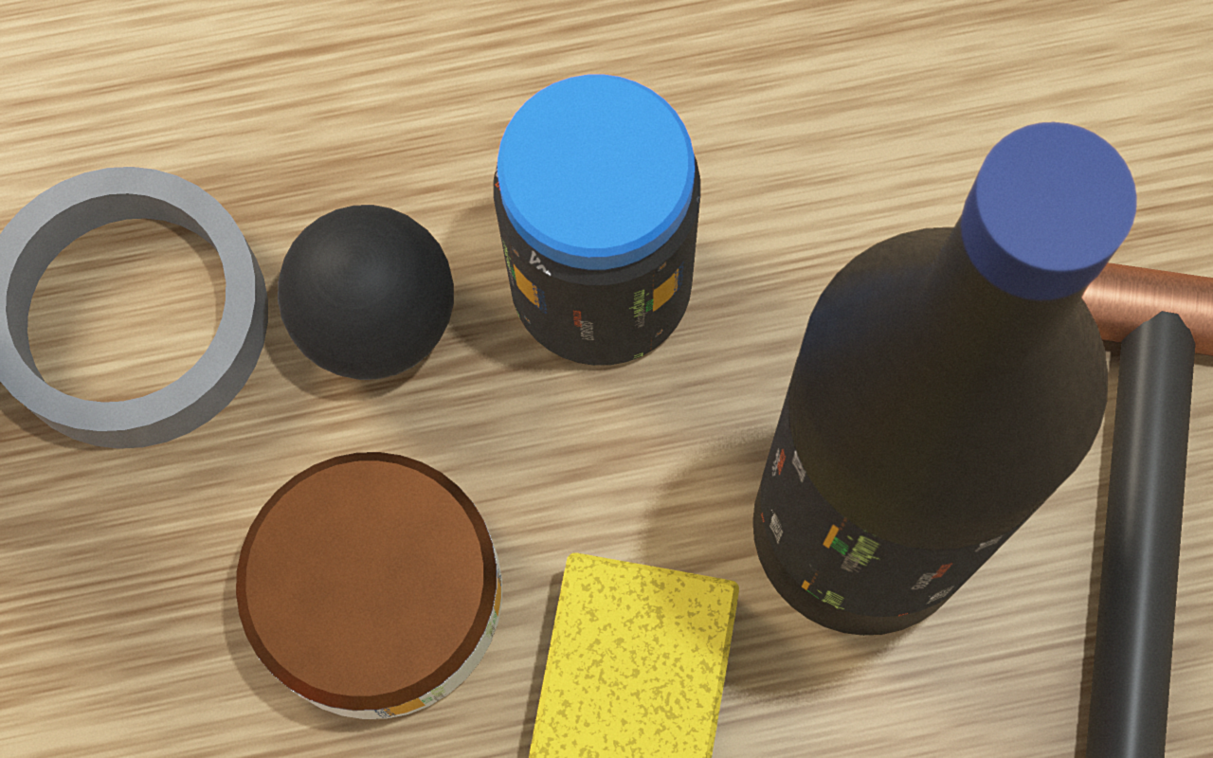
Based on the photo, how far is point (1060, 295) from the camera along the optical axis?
1.174ft

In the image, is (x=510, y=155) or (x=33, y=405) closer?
(x=510, y=155)

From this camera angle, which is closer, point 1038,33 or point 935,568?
point 935,568

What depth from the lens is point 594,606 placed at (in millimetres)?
602

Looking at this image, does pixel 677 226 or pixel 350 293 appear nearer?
pixel 677 226

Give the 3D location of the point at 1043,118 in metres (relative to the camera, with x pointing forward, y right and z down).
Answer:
(0.678, 0.160, -0.095)

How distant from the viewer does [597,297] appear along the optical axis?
57.7 cm

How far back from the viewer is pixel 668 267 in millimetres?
577

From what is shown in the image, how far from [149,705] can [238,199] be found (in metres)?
0.18

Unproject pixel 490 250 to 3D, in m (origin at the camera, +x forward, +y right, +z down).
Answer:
(0.666, -0.042, -0.046)

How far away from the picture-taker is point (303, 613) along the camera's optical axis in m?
0.59

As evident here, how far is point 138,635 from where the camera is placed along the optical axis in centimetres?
62.9

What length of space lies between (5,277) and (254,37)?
0.428 feet

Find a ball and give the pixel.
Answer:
(366, 292)

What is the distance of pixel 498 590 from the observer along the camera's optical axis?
61.0 centimetres

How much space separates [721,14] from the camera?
692 millimetres

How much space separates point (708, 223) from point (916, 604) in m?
0.17

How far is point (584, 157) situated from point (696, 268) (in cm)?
11.7
